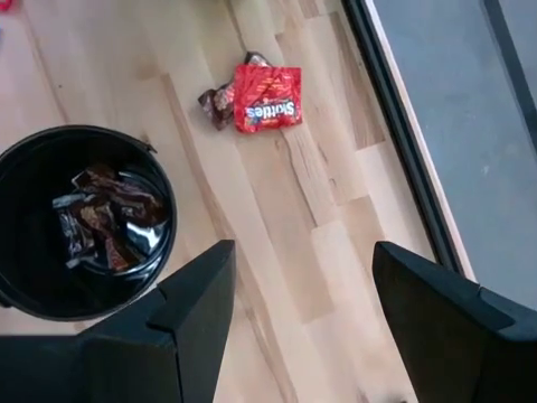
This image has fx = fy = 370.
If you reflected this image in a mirror held along its bottom edge, would the reflection show the round black plastic cup to the right or left of the red pack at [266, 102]?

left

The round black plastic cup gets reached by a sideways scan starting at the image centre if the scan goes which way, right or left?

left

